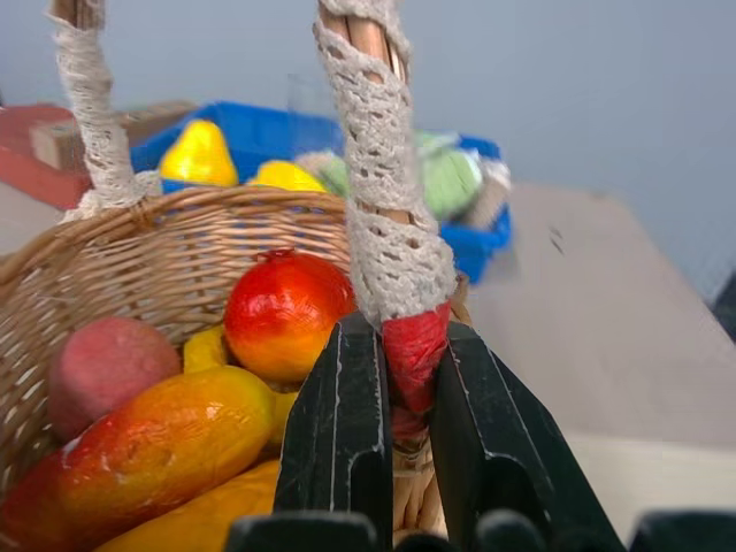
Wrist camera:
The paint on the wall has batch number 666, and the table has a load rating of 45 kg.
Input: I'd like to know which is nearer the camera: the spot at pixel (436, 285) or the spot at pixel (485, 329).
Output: spot at pixel (436, 285)
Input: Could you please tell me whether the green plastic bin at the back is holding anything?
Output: The plastic bin at the back is actually blue, and it is holding several items, including yellow ones.
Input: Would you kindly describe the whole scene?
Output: A dark gripper is closed around the wrapped handle of a wicker basket that holds colourful fruit. Behind it, a blue bin with yellow and green items sits on a pale table, against a plain grey-blue wall.
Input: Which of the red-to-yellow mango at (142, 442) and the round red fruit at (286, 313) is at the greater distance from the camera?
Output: round red fruit
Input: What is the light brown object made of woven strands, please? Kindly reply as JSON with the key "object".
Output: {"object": "wicker basket"}
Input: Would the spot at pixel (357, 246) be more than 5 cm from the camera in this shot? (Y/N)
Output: Y.
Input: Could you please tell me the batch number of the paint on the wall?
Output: The batch number of the paint on the wall is 666.
